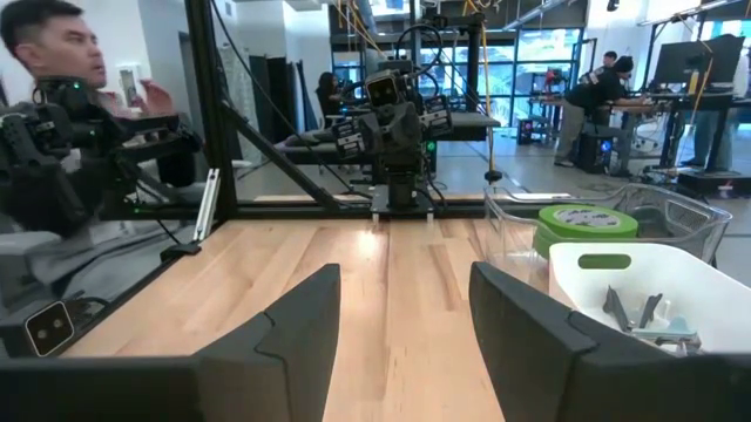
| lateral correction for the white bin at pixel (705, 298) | right: 0.31 meters |
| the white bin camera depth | 0.36 meters |
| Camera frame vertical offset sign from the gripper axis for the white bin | down |
